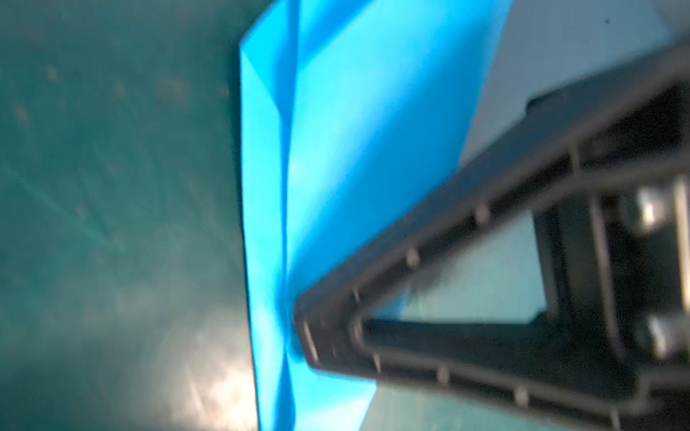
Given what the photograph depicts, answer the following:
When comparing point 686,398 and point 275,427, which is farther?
point 275,427

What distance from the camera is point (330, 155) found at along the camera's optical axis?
0.098 metres

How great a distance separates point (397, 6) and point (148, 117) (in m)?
0.069

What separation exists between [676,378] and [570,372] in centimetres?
1.7

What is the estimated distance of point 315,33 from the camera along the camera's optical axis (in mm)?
95

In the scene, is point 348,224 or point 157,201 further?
point 348,224

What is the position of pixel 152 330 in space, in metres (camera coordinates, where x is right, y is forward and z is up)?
(-0.040, 0.073, -0.022)

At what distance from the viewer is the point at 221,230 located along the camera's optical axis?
0.083 metres

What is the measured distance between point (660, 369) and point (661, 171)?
0.106 feet

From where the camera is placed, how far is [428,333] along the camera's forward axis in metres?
0.086

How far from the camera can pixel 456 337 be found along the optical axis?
0.279ft

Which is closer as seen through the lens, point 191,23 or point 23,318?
point 23,318

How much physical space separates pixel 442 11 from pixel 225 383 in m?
0.107

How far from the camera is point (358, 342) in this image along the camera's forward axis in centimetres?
8.3

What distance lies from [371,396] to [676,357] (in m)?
0.070

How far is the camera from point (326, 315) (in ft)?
0.281

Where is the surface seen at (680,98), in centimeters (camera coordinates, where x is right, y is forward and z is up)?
(4.9, 5.9, 1.6)

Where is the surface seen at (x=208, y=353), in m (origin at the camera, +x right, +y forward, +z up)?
(-0.030, 0.080, -0.029)

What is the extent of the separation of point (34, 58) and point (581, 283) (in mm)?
109

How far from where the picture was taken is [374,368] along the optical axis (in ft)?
0.281

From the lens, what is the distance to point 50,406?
62 mm
